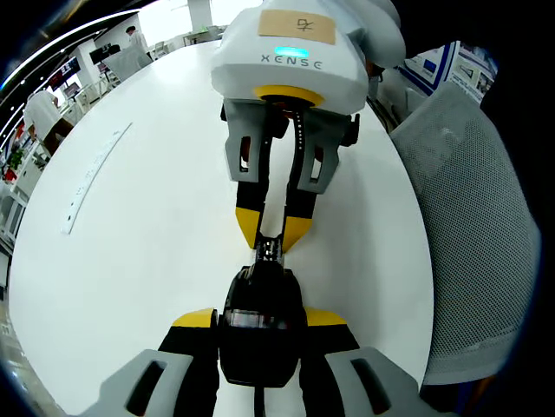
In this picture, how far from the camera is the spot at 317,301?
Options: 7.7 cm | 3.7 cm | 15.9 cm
15.9 cm
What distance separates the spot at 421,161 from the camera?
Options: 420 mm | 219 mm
219 mm
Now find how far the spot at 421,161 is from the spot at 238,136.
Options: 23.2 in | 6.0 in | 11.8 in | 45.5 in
11.8 in
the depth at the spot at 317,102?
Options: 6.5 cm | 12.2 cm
6.5 cm
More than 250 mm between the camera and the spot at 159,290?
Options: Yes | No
No
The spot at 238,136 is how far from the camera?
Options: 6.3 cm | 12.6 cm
12.6 cm
